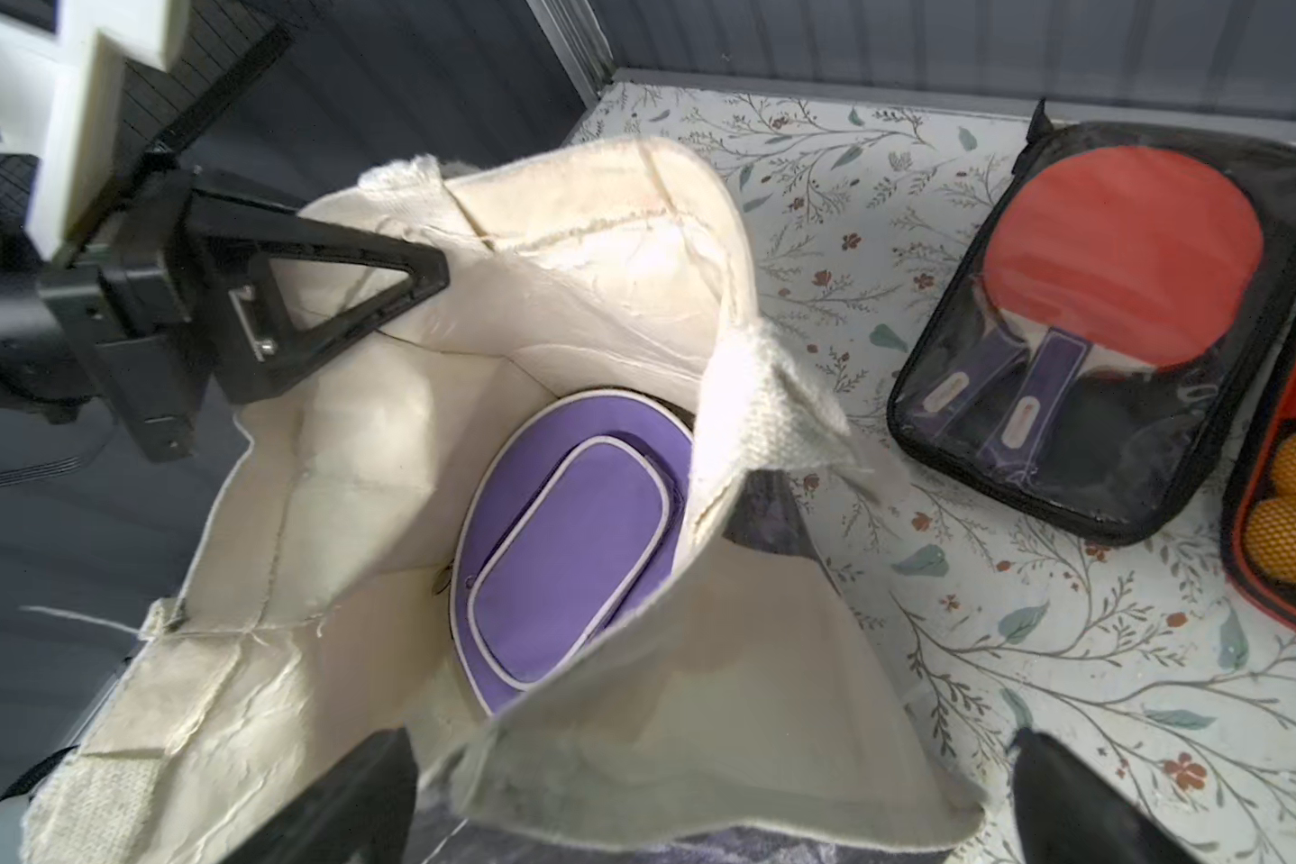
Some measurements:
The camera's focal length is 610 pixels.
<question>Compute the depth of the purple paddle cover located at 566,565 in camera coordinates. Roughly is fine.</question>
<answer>Approx. 33 cm</answer>
